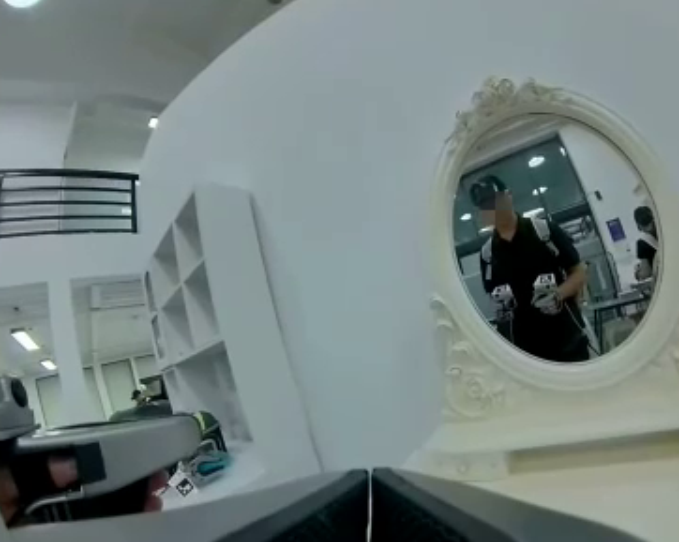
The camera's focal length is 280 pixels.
What's the z-distance of the spot at x=559, y=154 from the camera? (Unit: meters) Just the number.
Answer:
0.51
Which would the camera see as farther away: the spot at x=623, y=415 or the spot at x=162, y=149?
Answer:
spot at x=162, y=149
what is distance of the spot at x=156, y=224 to the camera
(Unit: meters) Just the number.
Answer:
2.36
Find the real distance, not the image one, between the spot at x=120, y=396 and the spot at x=584, y=269. (Unit: meters) Just the number.
Answer:
6.75
Relative to the camera, is the spot at x=120, y=396 nearer than the spot at x=584, y=269?
Answer:
Nope.
How far from the camera would you say the spot at x=212, y=122 is? (Unit: meters) Just the number.
Answer:
1.65
